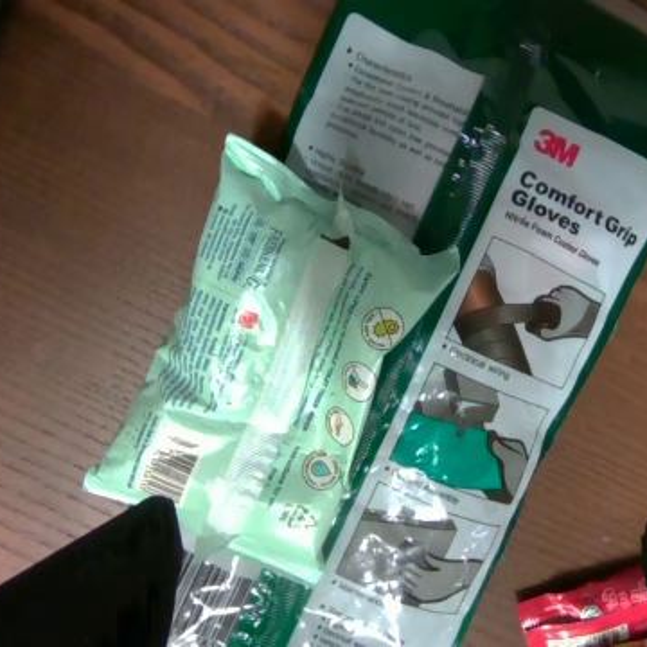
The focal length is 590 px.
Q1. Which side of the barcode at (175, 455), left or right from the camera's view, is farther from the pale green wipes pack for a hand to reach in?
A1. left

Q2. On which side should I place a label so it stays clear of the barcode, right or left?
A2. right

